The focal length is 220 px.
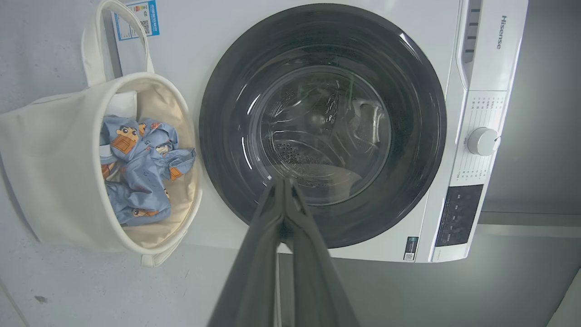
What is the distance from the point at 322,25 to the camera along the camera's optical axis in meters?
0.394

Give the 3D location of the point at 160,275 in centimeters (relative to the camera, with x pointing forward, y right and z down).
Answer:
(68.3, -40.6, 35.9)

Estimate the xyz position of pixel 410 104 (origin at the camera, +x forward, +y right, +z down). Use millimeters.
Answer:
(403, 220, -102)

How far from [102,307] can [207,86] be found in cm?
55.9

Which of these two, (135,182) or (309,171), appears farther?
(309,171)

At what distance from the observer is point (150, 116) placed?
0.457 meters

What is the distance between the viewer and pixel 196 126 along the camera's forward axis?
50.7 cm

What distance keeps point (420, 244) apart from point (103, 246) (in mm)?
611

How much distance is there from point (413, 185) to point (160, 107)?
0.536m

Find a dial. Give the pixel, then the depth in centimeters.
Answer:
(482, 141), 39.5 centimeters

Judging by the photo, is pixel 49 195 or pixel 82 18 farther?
pixel 82 18

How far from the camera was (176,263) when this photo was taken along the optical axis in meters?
0.767

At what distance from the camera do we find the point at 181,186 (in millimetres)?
517

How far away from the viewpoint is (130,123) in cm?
38.8

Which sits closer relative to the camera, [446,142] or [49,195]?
[49,195]

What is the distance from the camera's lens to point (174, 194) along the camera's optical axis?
20.14 inches

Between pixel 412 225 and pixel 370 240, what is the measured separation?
4.03 inches

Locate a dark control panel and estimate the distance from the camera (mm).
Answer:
(458, 213), 463 mm

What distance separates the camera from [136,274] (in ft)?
1.934
